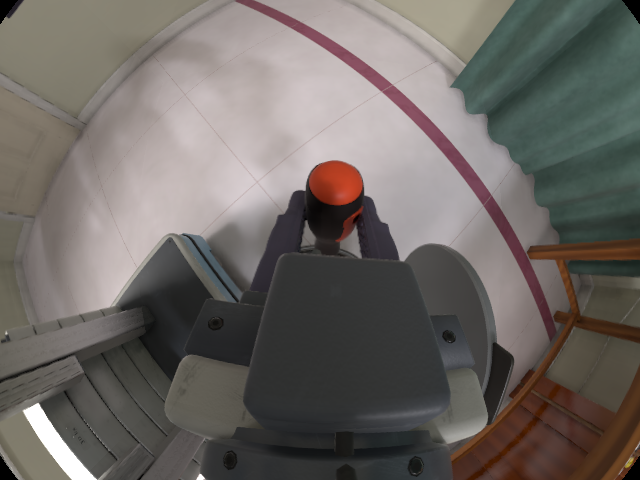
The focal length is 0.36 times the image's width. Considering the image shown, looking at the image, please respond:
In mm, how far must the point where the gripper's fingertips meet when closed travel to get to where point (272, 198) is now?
611

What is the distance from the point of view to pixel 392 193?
74.5cm

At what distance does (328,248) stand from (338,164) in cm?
9.2

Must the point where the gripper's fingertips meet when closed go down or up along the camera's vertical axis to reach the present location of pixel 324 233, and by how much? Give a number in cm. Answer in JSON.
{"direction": "down", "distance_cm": 2.2}

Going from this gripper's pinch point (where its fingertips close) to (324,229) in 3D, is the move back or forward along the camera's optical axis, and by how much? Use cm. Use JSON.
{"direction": "back", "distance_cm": 2.2}

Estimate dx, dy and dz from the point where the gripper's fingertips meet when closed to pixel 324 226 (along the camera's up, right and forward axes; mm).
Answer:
(-18, -6, -26)

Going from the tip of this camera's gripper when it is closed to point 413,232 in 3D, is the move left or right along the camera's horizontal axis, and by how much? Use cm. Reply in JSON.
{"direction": "right", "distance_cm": 30.5}

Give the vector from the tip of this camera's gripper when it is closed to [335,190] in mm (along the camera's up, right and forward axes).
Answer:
(-1, -1, -49)

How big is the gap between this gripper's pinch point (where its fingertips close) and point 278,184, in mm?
619

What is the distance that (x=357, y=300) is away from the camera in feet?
0.13

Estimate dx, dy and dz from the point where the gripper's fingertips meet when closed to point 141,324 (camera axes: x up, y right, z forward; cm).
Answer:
(-24.1, -46.2, 27.5)

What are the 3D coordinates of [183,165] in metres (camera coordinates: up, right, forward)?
(0.285, -0.522, 0.754)

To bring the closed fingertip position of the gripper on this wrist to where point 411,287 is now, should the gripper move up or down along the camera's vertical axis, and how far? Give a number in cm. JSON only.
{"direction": "down", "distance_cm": 3.6}

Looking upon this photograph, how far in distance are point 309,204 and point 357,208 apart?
2.7 cm

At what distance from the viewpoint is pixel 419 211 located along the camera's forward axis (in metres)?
0.74

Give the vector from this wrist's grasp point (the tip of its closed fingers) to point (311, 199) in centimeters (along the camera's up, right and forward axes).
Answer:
(-0.5, -1.3, -4.2)

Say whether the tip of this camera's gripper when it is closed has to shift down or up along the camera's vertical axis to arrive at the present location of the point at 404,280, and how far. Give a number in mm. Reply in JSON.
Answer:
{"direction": "down", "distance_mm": 35}

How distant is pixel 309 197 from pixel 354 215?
0.089ft

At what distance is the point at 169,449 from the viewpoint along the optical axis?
0.24 metres

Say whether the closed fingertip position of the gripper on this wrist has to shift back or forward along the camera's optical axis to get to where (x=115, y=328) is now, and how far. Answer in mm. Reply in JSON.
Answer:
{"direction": "forward", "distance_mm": 187}
